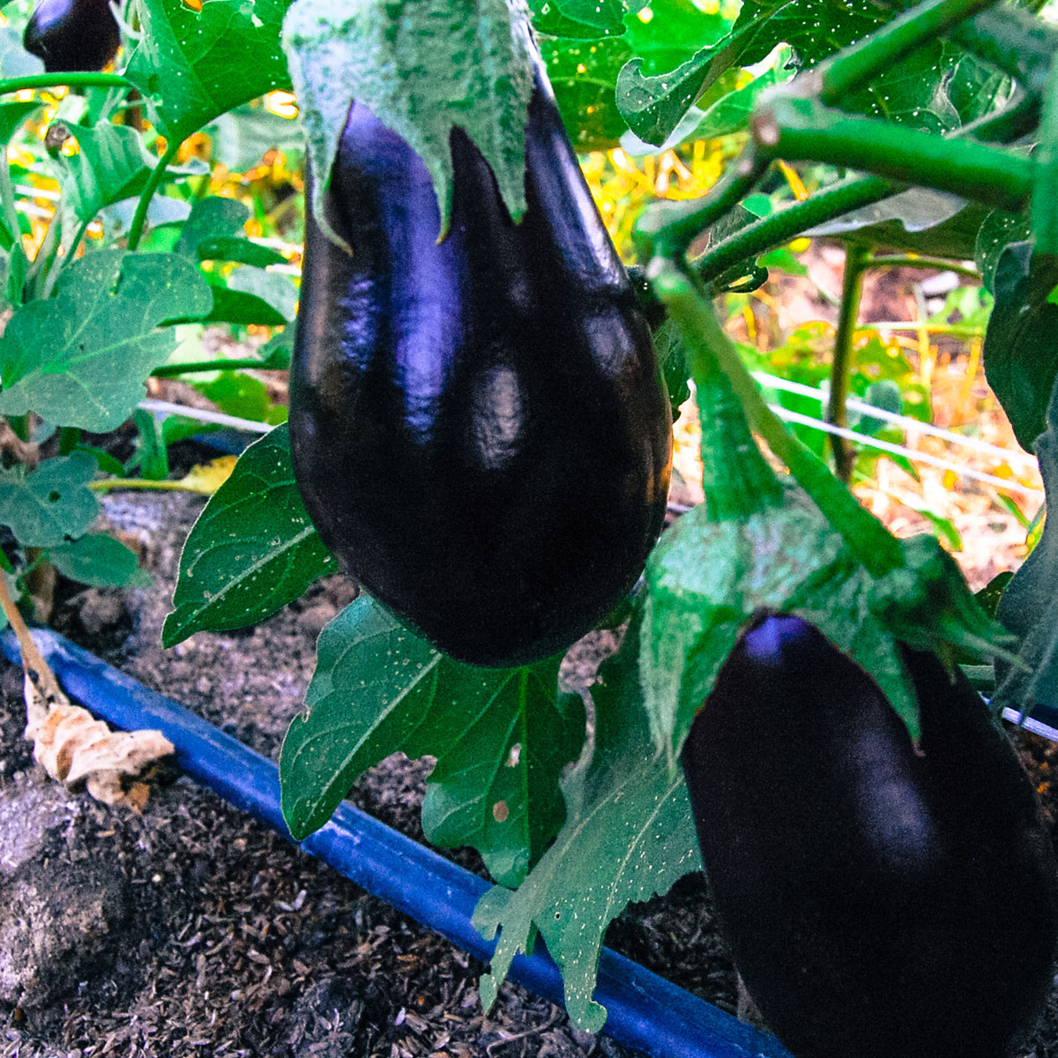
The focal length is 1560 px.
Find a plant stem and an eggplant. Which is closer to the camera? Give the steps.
Plant stem: pixel (785, 443), depth ≈ 34.5 cm
Eggplant: pixel (476, 396), depth ≈ 37.9 cm
Depths: 34.5 < 37.9
Answer: plant stem
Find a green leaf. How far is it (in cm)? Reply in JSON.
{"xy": [598, 850], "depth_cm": 55.7}
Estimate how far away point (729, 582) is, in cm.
36.5
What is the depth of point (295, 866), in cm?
71.1
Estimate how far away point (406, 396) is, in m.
0.381
